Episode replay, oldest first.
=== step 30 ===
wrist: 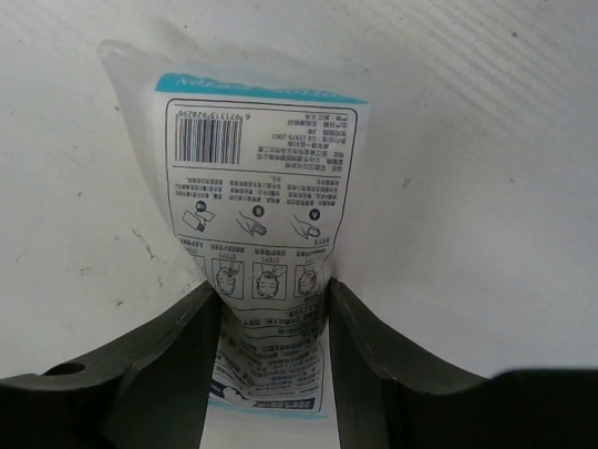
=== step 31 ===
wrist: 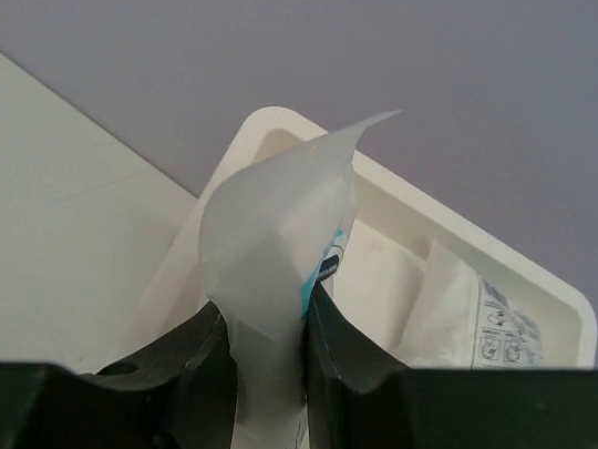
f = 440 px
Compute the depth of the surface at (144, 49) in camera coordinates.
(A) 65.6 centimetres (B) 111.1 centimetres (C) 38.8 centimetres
(C) 38.8 centimetres
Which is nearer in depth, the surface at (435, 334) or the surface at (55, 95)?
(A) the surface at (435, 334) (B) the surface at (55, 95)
(A) the surface at (435, 334)
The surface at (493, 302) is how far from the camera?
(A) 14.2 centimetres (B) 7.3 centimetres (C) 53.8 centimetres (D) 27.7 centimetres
(D) 27.7 centimetres
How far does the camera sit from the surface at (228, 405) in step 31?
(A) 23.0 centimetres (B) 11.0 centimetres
(B) 11.0 centimetres
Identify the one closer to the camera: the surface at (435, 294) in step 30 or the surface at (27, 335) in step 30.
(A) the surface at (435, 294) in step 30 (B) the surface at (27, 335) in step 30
(A) the surface at (435, 294) in step 30
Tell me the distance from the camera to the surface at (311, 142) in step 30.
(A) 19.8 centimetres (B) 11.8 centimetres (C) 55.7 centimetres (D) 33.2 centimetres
(B) 11.8 centimetres
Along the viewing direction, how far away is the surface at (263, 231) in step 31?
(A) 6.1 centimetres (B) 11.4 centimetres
(B) 11.4 centimetres
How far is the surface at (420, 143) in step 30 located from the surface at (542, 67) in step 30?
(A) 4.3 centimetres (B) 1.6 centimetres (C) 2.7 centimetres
(A) 4.3 centimetres
